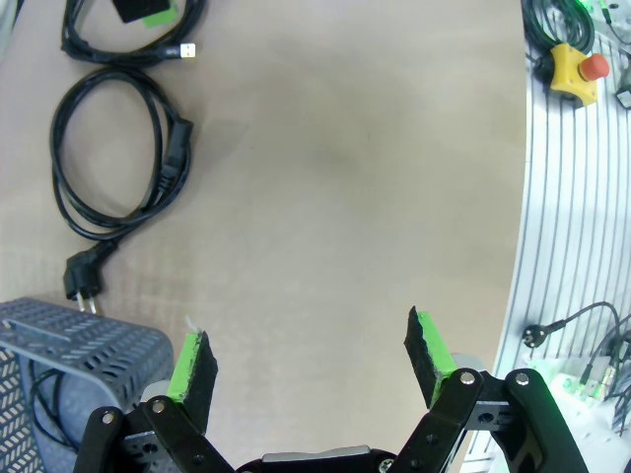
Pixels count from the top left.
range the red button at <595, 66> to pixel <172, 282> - 58.7cm
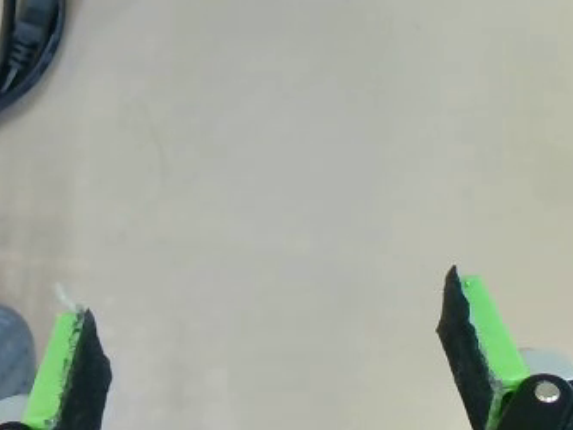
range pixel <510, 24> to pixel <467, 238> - 11.0cm
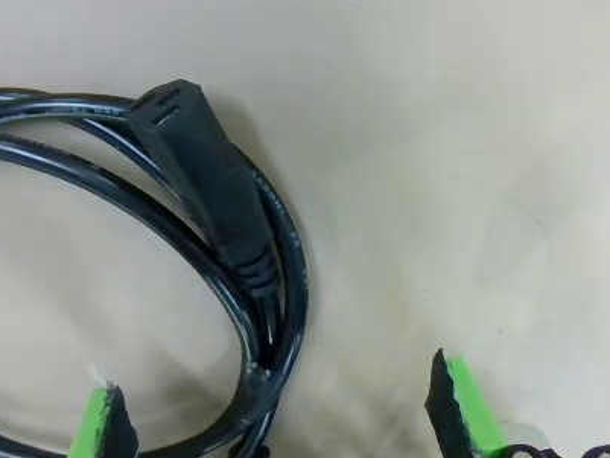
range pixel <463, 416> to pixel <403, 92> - 8.5cm
